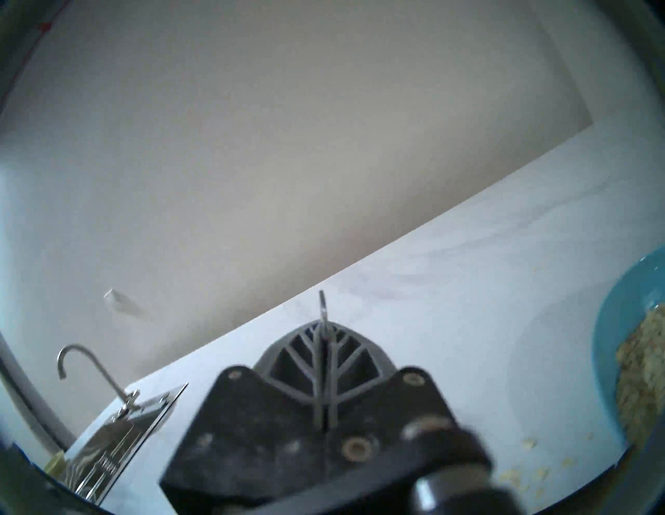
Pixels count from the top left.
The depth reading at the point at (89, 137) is 856 mm.
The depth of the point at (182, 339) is 1103 mm.
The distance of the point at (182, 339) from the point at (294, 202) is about 829 mm.
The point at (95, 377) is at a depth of 1185 mm.
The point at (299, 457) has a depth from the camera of 48 mm.
